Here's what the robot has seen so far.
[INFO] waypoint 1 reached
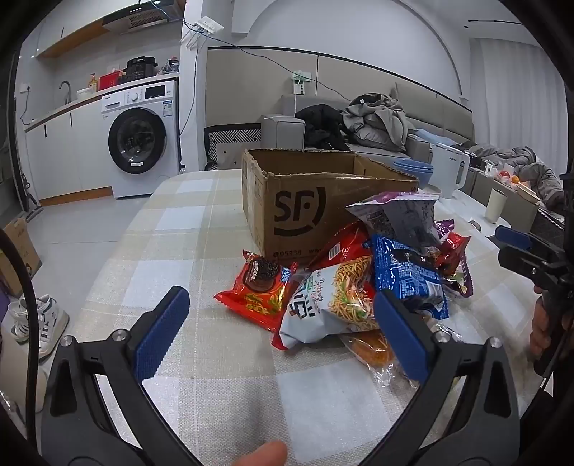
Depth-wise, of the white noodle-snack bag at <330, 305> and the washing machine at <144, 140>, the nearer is the white noodle-snack bag.
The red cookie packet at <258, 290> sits 23.3 centimetres from the camera.
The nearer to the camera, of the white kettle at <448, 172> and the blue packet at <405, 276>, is the blue packet.
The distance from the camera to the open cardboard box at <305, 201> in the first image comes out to 25.7 centimetres.
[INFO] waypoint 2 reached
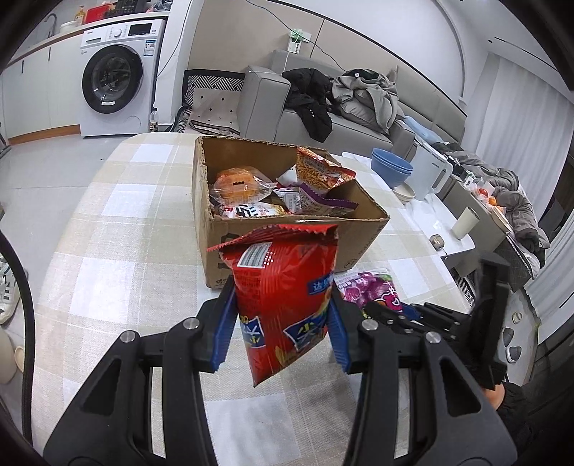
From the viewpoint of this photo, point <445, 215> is 107.0 centimetres away.
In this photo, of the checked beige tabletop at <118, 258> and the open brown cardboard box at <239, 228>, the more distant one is the checked beige tabletop.
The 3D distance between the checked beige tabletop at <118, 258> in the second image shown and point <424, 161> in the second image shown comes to 126.7 centimetres.
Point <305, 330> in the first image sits 18.7 centimetres from the camera.
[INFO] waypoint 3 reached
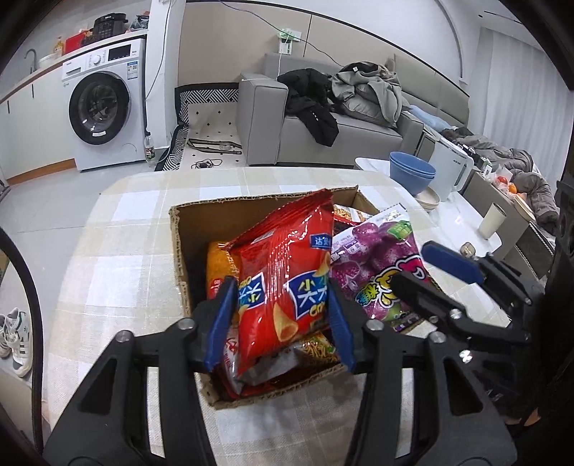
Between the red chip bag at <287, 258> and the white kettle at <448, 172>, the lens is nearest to the red chip bag.
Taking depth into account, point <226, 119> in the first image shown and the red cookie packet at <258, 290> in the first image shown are 243.7 centimetres apart.
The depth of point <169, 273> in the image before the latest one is 28.0 centimetres.
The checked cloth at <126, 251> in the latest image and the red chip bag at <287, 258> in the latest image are 32.2 centimetres apart.
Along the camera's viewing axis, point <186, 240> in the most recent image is 23.0 centimetres out.
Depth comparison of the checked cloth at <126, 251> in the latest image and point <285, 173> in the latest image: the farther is point <285, 173> in the latest image.
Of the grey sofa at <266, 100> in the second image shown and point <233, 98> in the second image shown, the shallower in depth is the grey sofa at <266, 100> in the second image shown.
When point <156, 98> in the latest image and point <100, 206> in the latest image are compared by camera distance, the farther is point <156, 98> in the latest image.
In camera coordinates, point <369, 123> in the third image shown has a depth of 182.9 centimetres.
